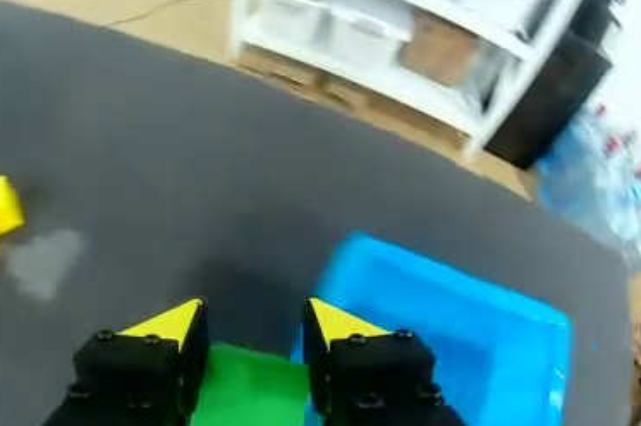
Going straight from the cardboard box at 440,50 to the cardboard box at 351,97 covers 41.7 centimeters.
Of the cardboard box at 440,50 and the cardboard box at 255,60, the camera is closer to the cardboard box at 440,50.
